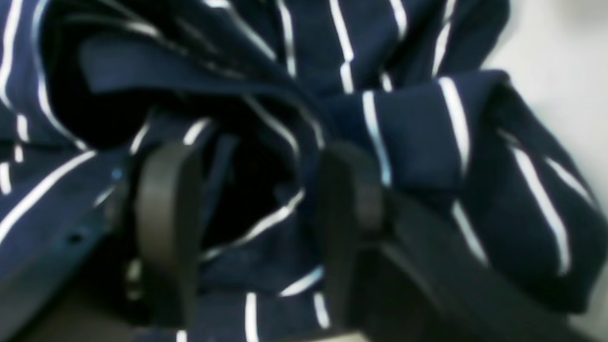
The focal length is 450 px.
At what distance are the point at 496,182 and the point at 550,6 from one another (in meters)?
0.104

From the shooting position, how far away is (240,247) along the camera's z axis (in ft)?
0.508

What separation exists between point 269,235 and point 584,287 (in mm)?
119

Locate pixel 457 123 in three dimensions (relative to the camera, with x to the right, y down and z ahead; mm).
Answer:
(47, -15, 146)

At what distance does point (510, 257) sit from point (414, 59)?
3.81 inches

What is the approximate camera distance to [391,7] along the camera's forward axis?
21.5 cm

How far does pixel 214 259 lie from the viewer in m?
0.155

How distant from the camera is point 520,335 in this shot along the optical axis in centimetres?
6.0

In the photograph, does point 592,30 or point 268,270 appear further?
point 592,30

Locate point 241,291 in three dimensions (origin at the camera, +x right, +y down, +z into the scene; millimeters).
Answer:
(-25, 47, 170)

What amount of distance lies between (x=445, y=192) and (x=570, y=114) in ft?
0.327

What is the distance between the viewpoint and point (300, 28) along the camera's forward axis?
0.706 ft

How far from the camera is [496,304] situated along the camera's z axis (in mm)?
66

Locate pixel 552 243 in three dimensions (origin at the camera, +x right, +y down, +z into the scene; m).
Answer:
(0.088, 0.026, 0.168)

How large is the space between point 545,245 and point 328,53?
0.118 meters

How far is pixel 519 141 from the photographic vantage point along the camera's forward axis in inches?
7.12

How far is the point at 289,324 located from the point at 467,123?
3.75 inches

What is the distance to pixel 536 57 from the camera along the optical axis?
0.217m

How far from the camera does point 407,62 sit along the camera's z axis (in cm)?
21.2
